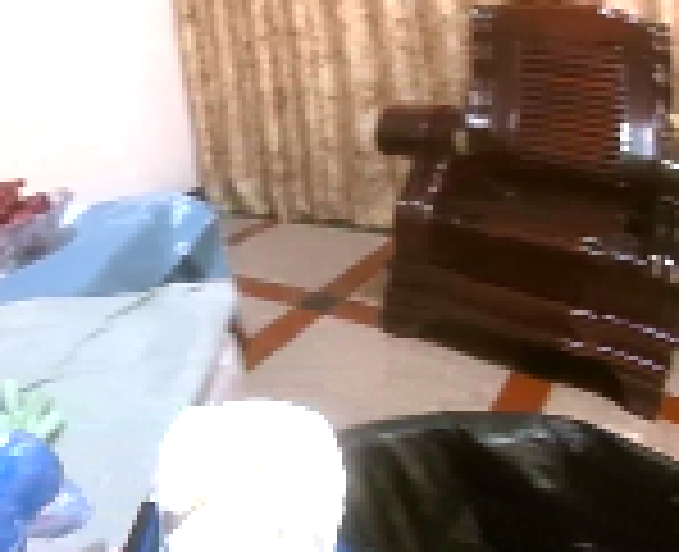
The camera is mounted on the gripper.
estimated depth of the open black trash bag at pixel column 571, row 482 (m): 0.27
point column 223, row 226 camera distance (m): 2.53
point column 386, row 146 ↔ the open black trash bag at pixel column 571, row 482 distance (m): 1.10
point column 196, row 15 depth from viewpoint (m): 2.33
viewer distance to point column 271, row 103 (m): 2.32
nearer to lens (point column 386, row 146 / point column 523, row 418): point column 523, row 418
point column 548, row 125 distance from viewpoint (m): 1.53
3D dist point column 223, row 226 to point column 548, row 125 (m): 1.64
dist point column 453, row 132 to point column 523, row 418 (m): 1.17
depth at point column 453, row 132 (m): 1.35
